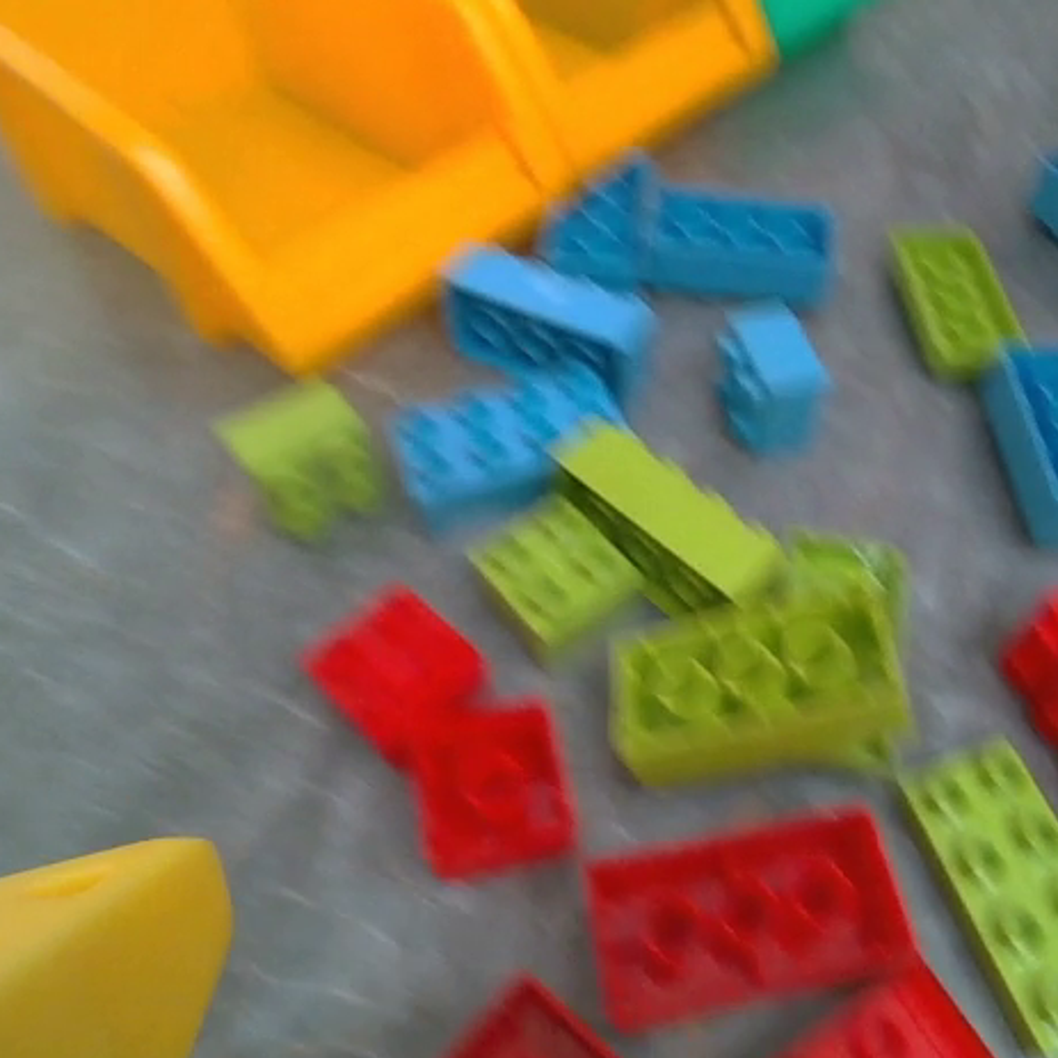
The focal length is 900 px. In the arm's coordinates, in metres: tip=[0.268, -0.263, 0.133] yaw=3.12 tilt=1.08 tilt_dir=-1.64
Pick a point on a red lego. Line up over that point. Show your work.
Red lego: at (711, 924)
Spot straight below the gripper: (635, 1026)
Error right in the image ≈ 0.015 m
Error up in the image ≈ 0.019 m
Image right, in the arm's axes = (cos(yaw), sin(yaw)) = (cos(3.12), sin(3.12)) = (-1.000, 0.022)
Image up, in the arm's axes = (-sin(yaw), cos(yaw)) = (-0.022, -1.000)
Move = error right * image right + error up * image up = 0.015 * (-1.000, 0.022) + 0.019 * (-0.022, -1.000) = (-0.015, -0.019) m
Target = tip + move = (0.268, -0.263) + (-0.015, -0.019) = (0.253, -0.282) m
Distance to move = sqrt((-0.015)^2 + (-0.019)^2) = 0.024 m
Lined up already (within 0.02 m)? 0.024 >= 0.02, so no
